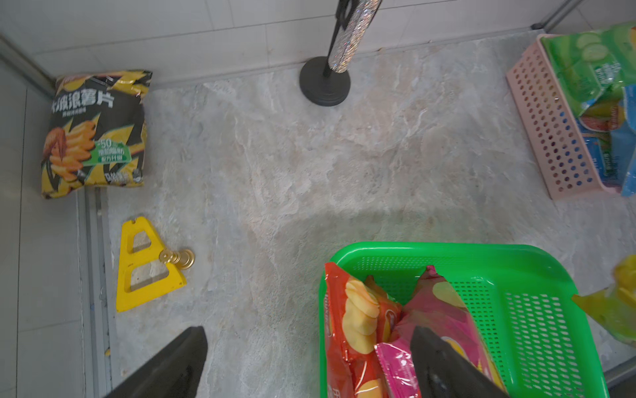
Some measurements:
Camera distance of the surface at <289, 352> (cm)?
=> 34.5 centimeters.
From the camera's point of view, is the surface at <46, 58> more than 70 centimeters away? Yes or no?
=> No.
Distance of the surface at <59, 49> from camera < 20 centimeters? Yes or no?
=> No.
